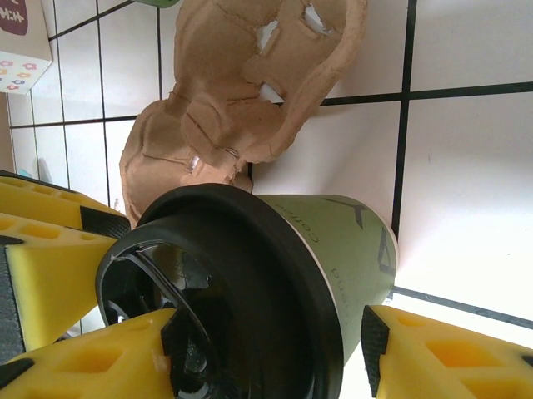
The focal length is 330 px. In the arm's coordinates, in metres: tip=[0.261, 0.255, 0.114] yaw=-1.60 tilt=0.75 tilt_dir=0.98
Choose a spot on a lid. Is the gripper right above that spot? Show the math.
Lid: at (250, 274)
Spot straight below the gripper: (273, 324)
Error right in the image: about 0.002 m
Error up in the image: about 0.018 m
Image right, in the arm's axes = (cos(yaw), sin(yaw)) = (cos(-1.60), sin(-1.60)) = (-0.029, -1.000)
Image up, in the arm's axes = (-sin(yaw), cos(yaw)) = (1.000, -0.029)
Move = error right * image right + error up * image up = 0.002 * (-0.029, -1.000) + 0.018 * (1.000, -0.029) = (0.018, -0.003) m
Target = tip + move = (0.261, 0.255) + (0.018, -0.003) = (0.279, 0.252) m
Length of the move = sqrt(0.018^2 + (-0.003)^2) = 0.018 m
Lined up (within 0.02 m)? 0.018 < 0.02, so yes
